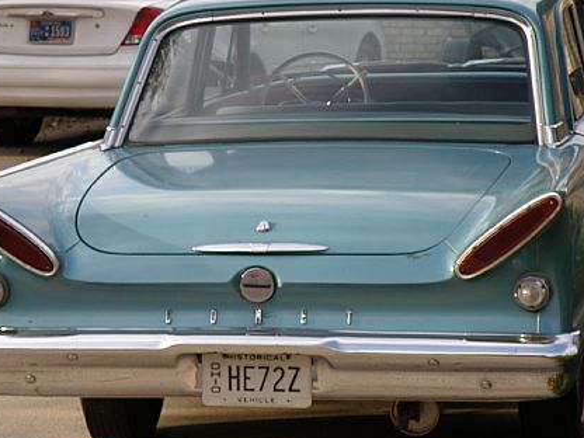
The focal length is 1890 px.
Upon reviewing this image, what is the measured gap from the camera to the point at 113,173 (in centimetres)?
609

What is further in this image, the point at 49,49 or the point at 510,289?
the point at 49,49

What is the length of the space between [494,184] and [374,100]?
3.39 ft

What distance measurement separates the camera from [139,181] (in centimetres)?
597

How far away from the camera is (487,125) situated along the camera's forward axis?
6321 millimetres

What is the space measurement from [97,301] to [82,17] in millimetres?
8095

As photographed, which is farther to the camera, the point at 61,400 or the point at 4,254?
the point at 61,400

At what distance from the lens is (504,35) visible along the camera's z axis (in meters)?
6.55

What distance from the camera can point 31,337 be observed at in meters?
5.51

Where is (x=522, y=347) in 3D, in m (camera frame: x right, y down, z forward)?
(0.64, 0.36, 5.25)

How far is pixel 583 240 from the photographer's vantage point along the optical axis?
226 inches

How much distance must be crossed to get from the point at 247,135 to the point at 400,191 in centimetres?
89

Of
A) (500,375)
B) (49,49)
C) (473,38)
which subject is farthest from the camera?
(49,49)

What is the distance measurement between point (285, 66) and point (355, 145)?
684 millimetres

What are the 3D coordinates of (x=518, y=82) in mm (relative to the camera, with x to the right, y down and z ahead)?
(776, -469, 6455)

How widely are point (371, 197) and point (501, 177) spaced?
414 millimetres

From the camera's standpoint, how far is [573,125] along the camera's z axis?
6434 millimetres

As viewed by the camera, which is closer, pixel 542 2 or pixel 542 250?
pixel 542 250

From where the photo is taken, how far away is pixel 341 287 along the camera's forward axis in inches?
210

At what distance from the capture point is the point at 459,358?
5.23 meters

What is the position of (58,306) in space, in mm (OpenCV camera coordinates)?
(-684, 257, 5540)

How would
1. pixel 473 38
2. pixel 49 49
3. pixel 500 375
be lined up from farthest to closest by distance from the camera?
pixel 49 49
pixel 473 38
pixel 500 375

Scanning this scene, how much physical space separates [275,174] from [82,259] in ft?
2.33
